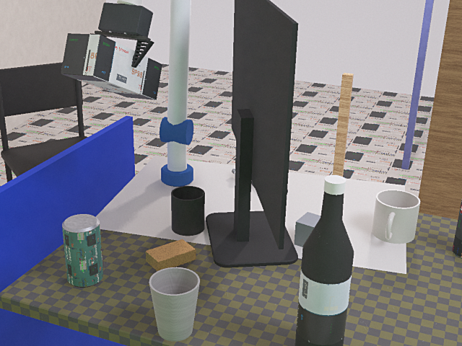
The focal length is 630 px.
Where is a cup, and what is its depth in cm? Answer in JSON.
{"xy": [175, 306], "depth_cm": 98.2}
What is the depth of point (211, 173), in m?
1.64
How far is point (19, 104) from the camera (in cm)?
298.4
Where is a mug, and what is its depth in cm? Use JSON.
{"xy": [395, 218], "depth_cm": 130.6}
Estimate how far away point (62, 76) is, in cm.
304.8
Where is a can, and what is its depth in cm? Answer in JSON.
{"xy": [82, 250], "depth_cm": 111.8}
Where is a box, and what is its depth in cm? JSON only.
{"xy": [170, 255], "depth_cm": 121.7}
